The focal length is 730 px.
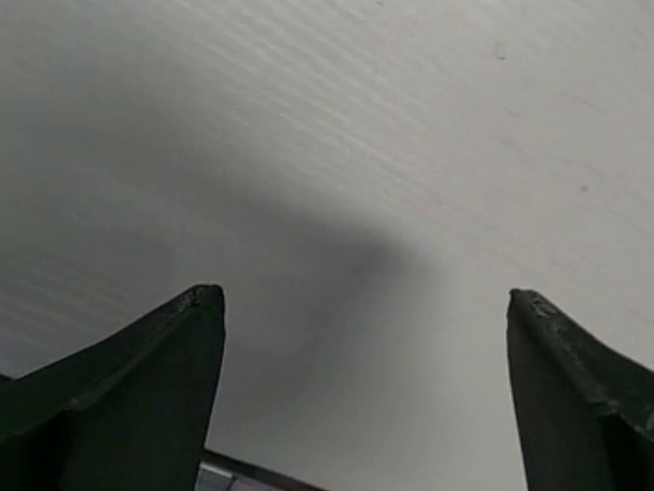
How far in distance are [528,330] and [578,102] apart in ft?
0.28

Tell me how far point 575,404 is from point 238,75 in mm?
111

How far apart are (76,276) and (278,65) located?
2.82 inches

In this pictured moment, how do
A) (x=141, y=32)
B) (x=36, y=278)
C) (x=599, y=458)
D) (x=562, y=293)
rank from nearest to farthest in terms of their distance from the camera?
1. (x=599, y=458)
2. (x=141, y=32)
3. (x=36, y=278)
4. (x=562, y=293)

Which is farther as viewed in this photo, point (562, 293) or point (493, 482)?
point (493, 482)

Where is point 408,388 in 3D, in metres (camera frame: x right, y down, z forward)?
(0.024, 0.041, 0.211)

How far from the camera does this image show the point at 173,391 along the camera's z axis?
12.0 cm

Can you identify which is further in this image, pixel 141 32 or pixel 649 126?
pixel 649 126

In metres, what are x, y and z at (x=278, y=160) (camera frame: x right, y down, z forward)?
(-0.011, -0.021, 0.178)

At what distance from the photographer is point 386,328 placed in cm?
20.2

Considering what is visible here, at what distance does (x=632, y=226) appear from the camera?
0.20 m

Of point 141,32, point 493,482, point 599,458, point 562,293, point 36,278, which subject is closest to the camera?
point 599,458

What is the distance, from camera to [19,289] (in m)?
0.18

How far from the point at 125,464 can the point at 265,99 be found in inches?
3.77

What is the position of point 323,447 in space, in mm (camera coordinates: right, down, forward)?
(-1, 59, 216)

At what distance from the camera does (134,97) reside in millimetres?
167

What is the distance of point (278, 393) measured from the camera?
0.21 m

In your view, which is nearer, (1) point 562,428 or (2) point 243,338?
(1) point 562,428

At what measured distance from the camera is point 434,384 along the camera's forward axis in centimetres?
21.2

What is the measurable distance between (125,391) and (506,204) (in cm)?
12.2

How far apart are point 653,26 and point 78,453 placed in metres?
0.16

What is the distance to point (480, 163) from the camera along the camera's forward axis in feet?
0.61

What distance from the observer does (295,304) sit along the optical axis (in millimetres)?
195
